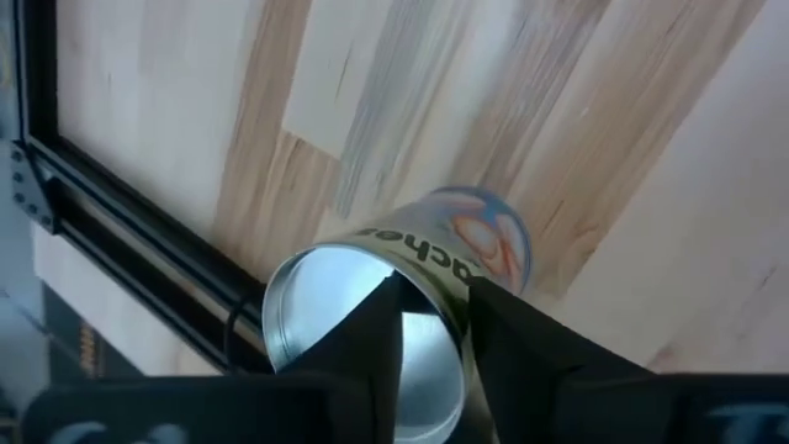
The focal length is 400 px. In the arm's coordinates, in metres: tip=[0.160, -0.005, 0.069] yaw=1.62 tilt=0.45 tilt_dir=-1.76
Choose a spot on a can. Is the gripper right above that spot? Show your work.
Can: pixel (453, 238)
Going straight down, the gripper lands at: (435, 295)
Gap right in the picture: about -0.005 m (as if seen from straight overhead; perspective puts the point's pixel right of the landing spot)
Gap up in the picture: about 0.008 m
Picture right, in the arm's axes = (cos(yaw), sin(yaw)) = (cos(1.62), sin(1.62)) = (-0.049, 0.999)
Picture up, in the arm's axes = (-sin(yaw), cos(yaw)) = (-0.999, -0.049)
Move = gap right * picture right + gap up * picture up = -0.005 * (-0.049, 0.999) + 0.008 * (-0.999, -0.049) = (-0.008, -0.005) m
New position = tip + move = (0.160, -0.005) + (-0.008, -0.005) = (0.152, -0.010) m
Length of the move = sqrt((-0.008)^2 + (-0.005)^2) = 0.009 m
Lined up (within 0.02 m)? 0.009 < 0.02, so yes
